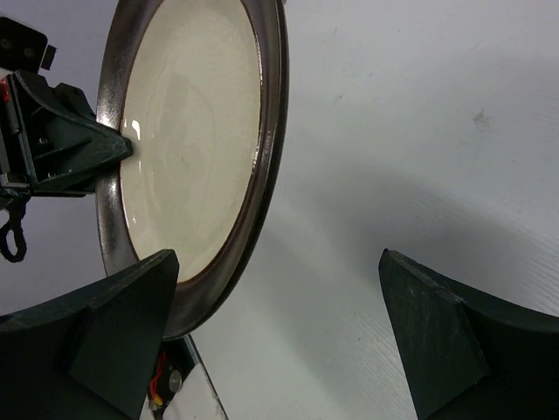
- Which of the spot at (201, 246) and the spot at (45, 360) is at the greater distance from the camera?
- the spot at (201, 246)
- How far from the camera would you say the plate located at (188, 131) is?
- 195 mm
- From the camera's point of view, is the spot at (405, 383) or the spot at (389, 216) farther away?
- the spot at (389, 216)
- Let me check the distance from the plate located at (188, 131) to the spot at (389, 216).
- 242 mm
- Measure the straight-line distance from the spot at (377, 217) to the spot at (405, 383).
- 160 mm
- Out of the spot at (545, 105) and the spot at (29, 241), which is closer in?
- the spot at (545, 105)
